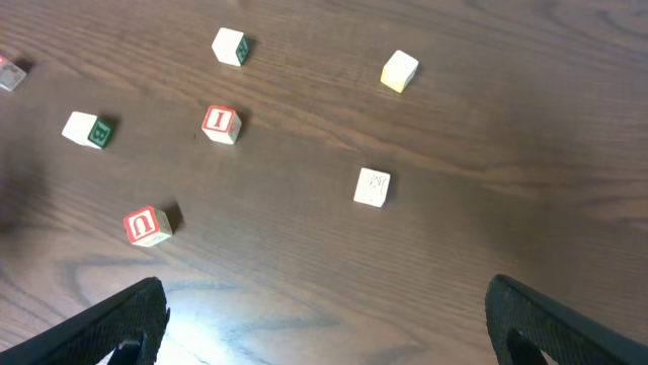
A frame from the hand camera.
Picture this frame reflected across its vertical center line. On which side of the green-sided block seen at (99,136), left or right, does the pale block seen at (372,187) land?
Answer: left
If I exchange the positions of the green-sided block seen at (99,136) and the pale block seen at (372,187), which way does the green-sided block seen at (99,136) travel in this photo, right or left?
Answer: right
